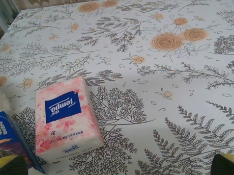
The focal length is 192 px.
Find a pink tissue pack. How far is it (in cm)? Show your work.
Pixel: (67, 121)
Opposite edges: (35, 128), (93, 111)
Size in pixels = √((93 - 35)² + (128 - 111)²) = 60 px
Real size ≈ 5.2 cm
Distance = focal length · real size / size in pixels = 192 · 5.2 / 60 = 16.6 cm
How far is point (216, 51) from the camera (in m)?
0.238
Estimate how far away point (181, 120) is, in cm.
18.4
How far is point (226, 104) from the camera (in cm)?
18.8
